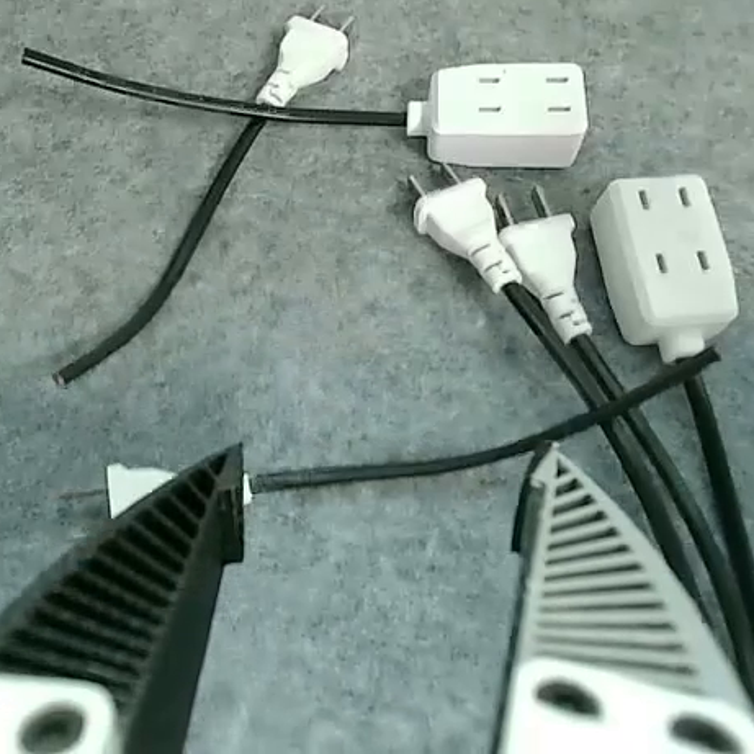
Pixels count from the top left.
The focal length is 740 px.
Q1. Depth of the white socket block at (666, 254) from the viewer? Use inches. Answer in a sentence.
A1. Seen from the camera, the white socket block at (666, 254) lies at a depth of 8.7 inches.

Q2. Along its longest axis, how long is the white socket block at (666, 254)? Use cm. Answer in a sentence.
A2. A ruler laid along the white socket block at (666, 254) would read about 5.7 centimetres.

